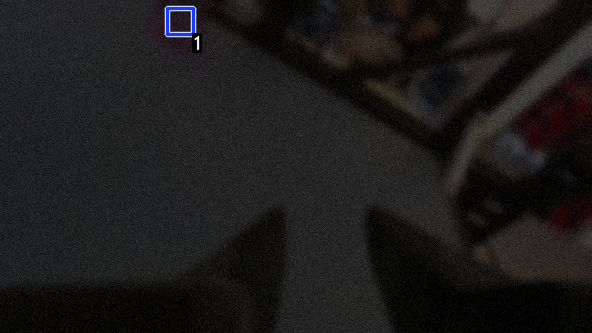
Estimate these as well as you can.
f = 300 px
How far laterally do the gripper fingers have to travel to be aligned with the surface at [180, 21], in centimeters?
Roughly 14.5 centimetres left for the surface at [180, 21].
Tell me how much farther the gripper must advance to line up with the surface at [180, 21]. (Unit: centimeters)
Roughly 27.6 centimetres ahead of the tips.
